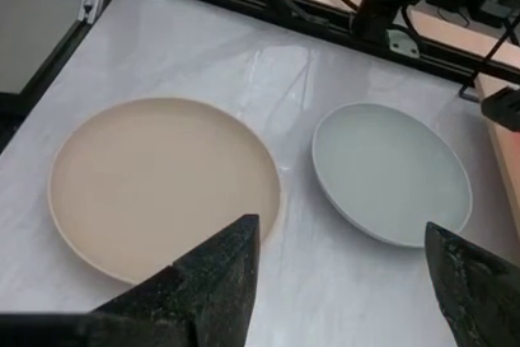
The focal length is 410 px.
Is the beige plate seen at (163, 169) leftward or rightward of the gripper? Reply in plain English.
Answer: Left, no doubt.
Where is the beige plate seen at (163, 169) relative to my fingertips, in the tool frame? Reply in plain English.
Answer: You'd move 0.136 m to the left, 0.091 m down and 0.264 m forward.
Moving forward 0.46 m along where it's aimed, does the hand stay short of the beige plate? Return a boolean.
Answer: False
